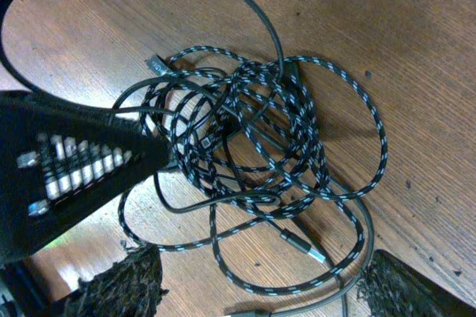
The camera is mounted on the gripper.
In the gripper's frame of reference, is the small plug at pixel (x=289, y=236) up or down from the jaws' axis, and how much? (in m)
down 0.076m
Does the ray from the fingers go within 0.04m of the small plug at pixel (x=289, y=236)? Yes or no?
no
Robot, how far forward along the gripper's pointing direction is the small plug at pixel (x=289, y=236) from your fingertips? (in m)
0.103m
